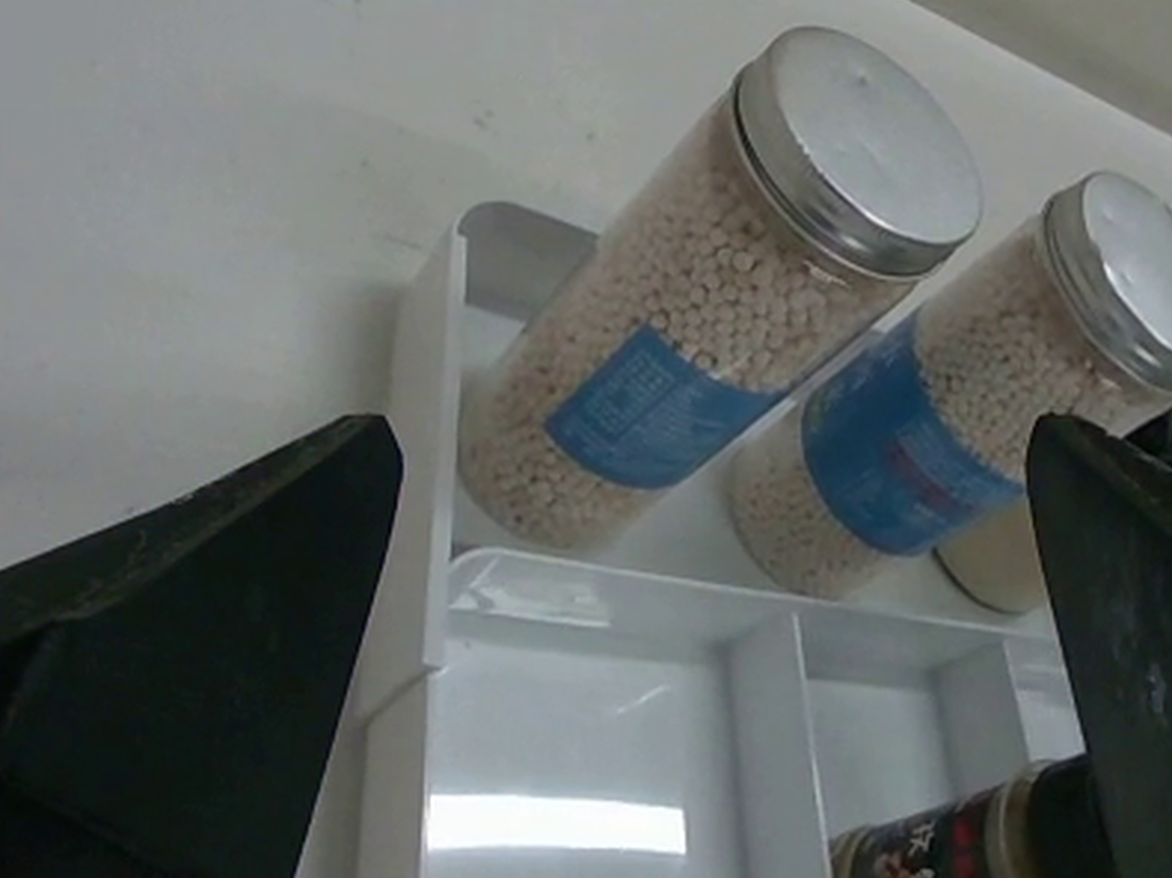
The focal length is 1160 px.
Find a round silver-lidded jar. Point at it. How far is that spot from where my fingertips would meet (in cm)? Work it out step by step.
Where the fingertips would meet: at (706, 442), depth ~ 14.9 cm
Round silver-lidded jar: at (820, 191), depth ~ 22.0 cm
Ahead = object depth - fingertip depth = 22.0 - 14.9 = 7.1 cm
Right of the fingertips ~ 1.9 cm
Down from the fingertips ~ -4.0 cm
Straight-line distance = sqrt(ahead**2 + right**2 + down**2) = sqrt(7.1**2 + 1.9**2 + (-4.0)**2) = 8.4 cm
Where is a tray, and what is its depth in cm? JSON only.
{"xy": [618, 778], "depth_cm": 28.9}
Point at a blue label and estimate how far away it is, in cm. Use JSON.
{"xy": [900, 482], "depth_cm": 31.5}
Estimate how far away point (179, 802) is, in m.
0.094
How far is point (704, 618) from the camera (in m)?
0.307
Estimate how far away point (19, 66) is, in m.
0.305
